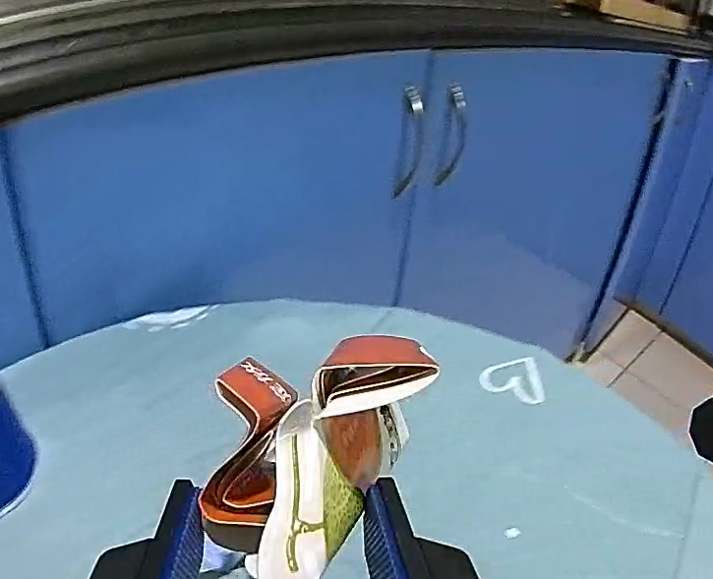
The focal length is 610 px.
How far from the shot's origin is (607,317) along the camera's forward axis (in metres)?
1.383

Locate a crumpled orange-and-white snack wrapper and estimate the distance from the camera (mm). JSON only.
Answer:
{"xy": [321, 464], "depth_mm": 101}

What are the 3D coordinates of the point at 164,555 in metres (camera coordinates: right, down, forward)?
(-0.029, 0.041, 0.085)

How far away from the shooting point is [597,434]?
1.158 ft

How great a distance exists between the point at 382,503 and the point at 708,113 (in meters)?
1.513

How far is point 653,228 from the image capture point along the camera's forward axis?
4.514ft

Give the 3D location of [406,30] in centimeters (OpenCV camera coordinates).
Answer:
(4.7, -21.9, 48.2)

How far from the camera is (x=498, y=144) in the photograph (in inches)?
26.44

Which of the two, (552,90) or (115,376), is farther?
(552,90)

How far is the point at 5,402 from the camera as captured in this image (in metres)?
0.261

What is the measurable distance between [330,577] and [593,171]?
841 millimetres

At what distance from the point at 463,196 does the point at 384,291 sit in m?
0.142

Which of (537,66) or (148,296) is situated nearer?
(148,296)

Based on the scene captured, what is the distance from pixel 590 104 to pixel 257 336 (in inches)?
25.53

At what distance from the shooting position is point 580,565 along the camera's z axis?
0.271 meters

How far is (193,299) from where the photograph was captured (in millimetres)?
457

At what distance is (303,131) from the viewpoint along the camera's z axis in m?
0.459

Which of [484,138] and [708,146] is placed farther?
[708,146]
